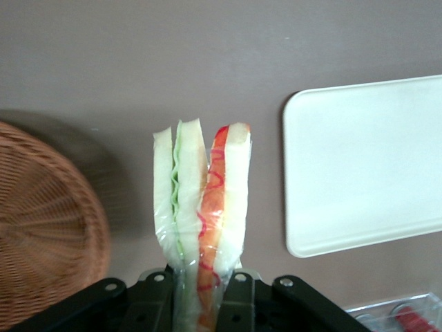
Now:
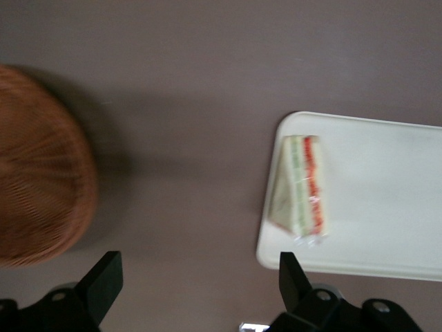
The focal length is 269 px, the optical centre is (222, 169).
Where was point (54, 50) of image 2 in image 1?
[24, 83]
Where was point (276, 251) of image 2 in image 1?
[304, 241]
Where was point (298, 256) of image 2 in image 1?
[328, 238]
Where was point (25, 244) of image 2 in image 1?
[40, 305]
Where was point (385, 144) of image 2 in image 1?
[389, 104]
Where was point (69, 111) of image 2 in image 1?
[56, 147]
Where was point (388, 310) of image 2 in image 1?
on the gripper
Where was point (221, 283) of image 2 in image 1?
hidden
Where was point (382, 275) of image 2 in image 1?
[411, 234]
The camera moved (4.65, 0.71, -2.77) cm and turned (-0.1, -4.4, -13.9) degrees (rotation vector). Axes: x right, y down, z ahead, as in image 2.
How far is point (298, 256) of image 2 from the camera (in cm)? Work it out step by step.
Same point in image 1: (328, 238)
Lens distortion: small
Without the rotation = (328, 238) rotated by (0.1, 4.4, 13.9) degrees = (332, 266)
Parallax in x = 332 - 298 = 34 px
Pixels from centre = 332 - 222 = 110 px
Depth = (focal length × move right - pixels from centre × move ahead) / parallax = (269 × 4.65 - 110 × (-2.77)) / 34 = (1250.85 - (-304.7)) / 34 = 1555.55 / 34 = 45.8 cm
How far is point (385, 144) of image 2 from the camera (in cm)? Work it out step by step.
Same point in image 1: (389, 104)
Lens distortion: small
Without the rotation = (389, 104) rotated by (0.1, 4.4, 13.9) degrees = (431, 147)
Parallax in x = 431 - 385 = 46 px
Pixels from centre = 431 - 222 = 209 px
Depth = (focal length × move right - pixels from centre × move ahead) / parallax = (269 × 4.65 - 209 × (-2.77)) / 46 = (1250.85 - (-578.93)) / 46 = 1829.78 / 46 = 39.8 cm
